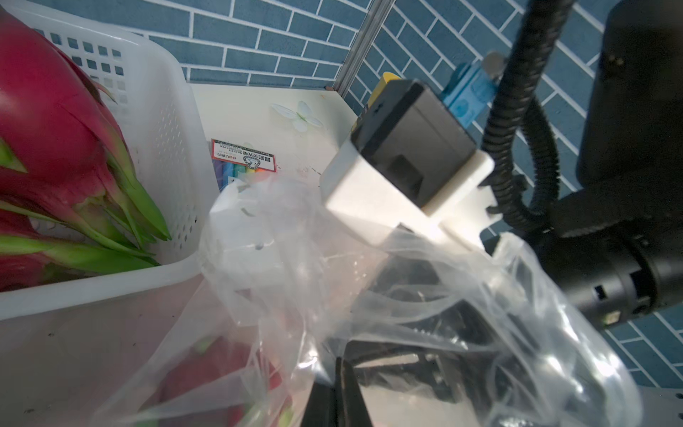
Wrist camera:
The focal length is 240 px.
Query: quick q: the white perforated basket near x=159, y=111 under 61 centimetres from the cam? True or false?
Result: true
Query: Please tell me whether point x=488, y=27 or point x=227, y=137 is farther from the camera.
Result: point x=488, y=27
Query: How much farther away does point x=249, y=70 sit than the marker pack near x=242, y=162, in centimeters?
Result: 14.2
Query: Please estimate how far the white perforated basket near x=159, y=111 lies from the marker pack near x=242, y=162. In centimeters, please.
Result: 10.8
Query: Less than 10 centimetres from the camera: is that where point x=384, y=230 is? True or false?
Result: true
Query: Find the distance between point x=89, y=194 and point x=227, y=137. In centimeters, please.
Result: 23.4
